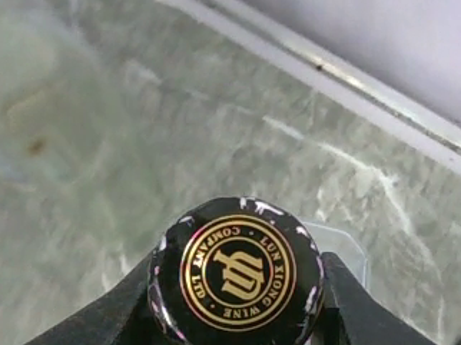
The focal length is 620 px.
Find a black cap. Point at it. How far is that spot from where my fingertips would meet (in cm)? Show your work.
Where the fingertips would meet: pixel (253, 267), depth ≈ 14.9 cm
Black cap: pixel (234, 264), depth ≈ 11.3 cm
Forward = object depth - fingertip depth = 11.3 - 14.9 = -3.6 cm
Right of the fingertips ≈ -0.2 cm
Down from the fingertips ≈ -0.5 cm
Distance = √(forward² + right² + down²) = √((-3.6)² + (-0.2)² + (-0.5)²) = 3.6 cm
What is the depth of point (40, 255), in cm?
40.7
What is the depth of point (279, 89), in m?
0.448
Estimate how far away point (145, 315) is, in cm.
10.6
